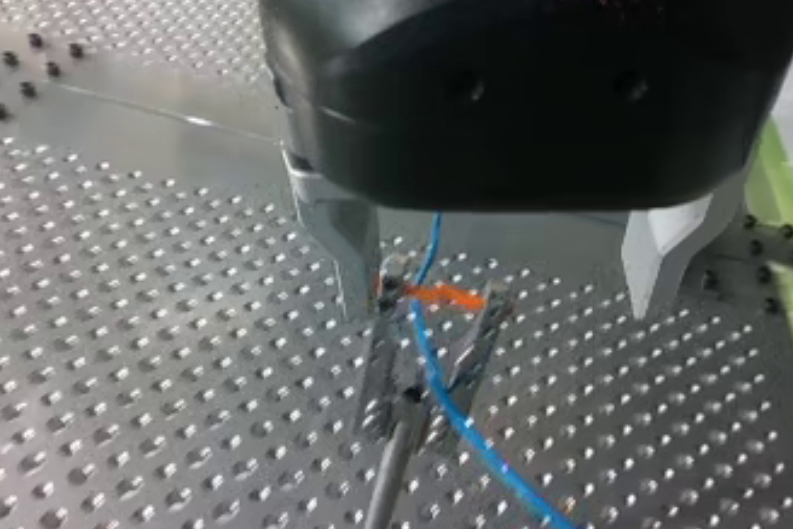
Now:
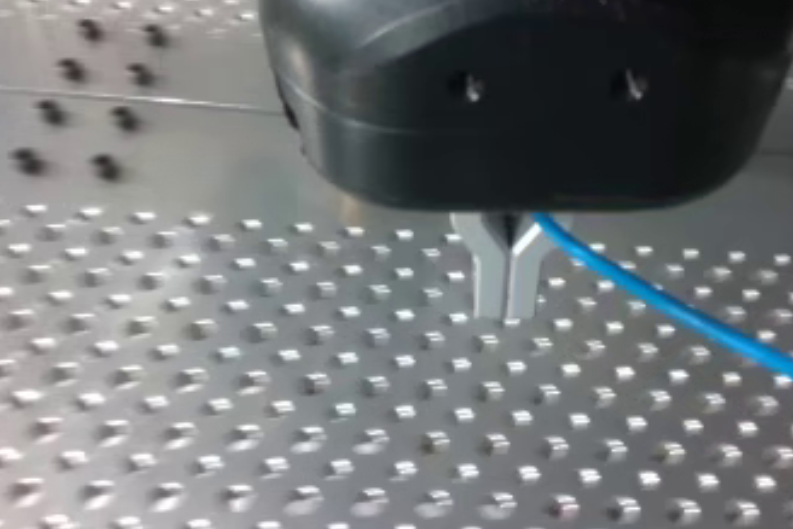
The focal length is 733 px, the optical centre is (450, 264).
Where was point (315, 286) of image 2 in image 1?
[90, 197]
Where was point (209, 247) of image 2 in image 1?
[34, 164]
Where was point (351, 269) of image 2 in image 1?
[119, 193]
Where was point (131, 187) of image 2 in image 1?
[4, 125]
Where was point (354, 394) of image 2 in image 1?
[78, 253]
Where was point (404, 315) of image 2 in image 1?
[139, 223]
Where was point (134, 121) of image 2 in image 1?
[27, 93]
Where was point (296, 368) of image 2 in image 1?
[50, 233]
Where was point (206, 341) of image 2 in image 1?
[2, 209]
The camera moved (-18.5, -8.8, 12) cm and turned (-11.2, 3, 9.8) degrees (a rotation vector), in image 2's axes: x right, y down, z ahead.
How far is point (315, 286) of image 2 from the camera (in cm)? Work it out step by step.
Same point in image 1: (90, 197)
Lens distortion: small
Corrected for the turn = (90, 197) rotated by (11.2, -3, -9.8) degrees = (10, 115)
Parallax in x = 10 − 315 = -305 px
Pixels from centre = 10 − 450 = -440 px
Depth = (focal length × move right − pixels from centre × move ahead) / parallax = (733 × (-18.5) − (-440) × 12) / (-305) = (-13560.5 − (-5280)) / (-305) = -8280.5 / (-305) = 27.1 cm
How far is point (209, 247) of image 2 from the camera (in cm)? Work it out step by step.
Same point in image 1: (34, 164)
Lens distortion: small
Corrected for the turn = (34, 164) rotated by (11.2, -3, -9.8) degrees = (-60, 90)
Parallax in x = -60 − 209 = -269 px
Pixels from centre = -60 − 450 = -510 px
Depth = (focal length × move right − pixels from centre × move ahead) / parallax = (733 × (-18.5) − (-510) × 12) / (-269) = (-13560.5 − (-6120)) / (-269) = -7440.5 / (-269) = 27.7 cm
